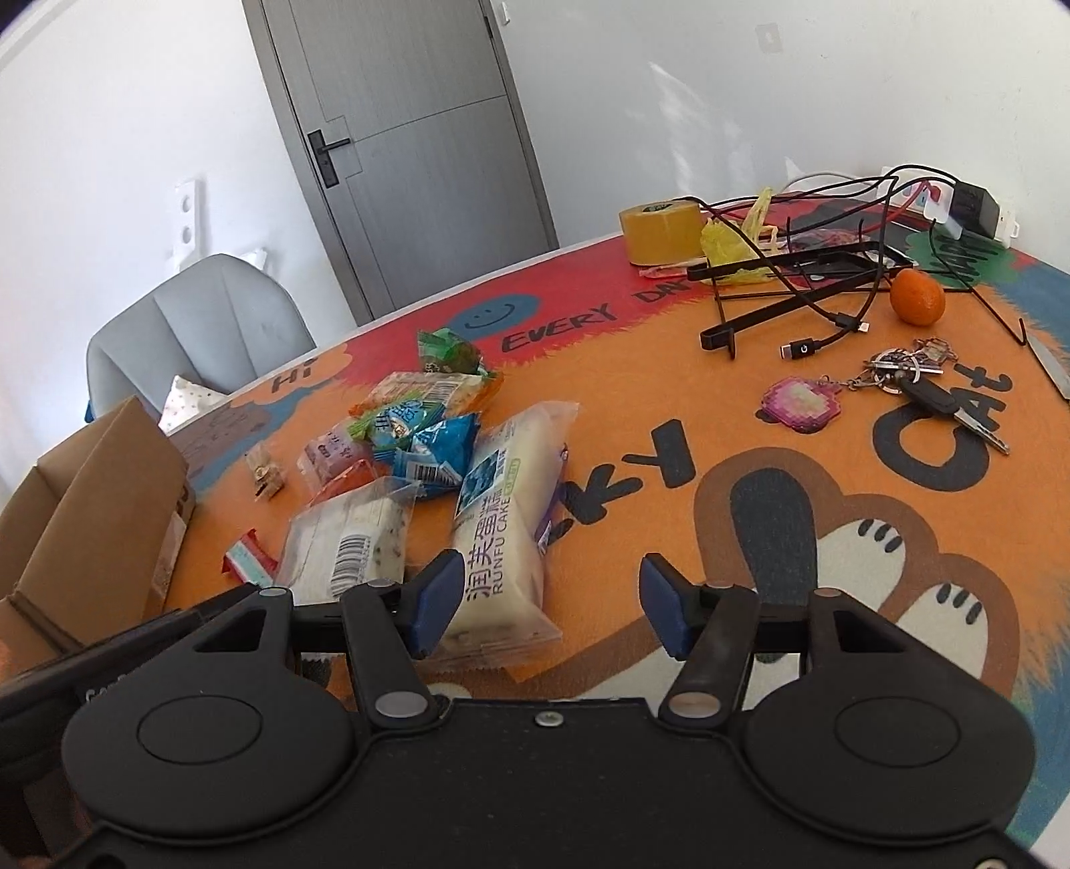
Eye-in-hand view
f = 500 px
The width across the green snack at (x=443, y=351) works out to 2.8 cm.
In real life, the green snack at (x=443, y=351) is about 4.1 cm long.
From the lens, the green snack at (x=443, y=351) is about 30.5 cm away.
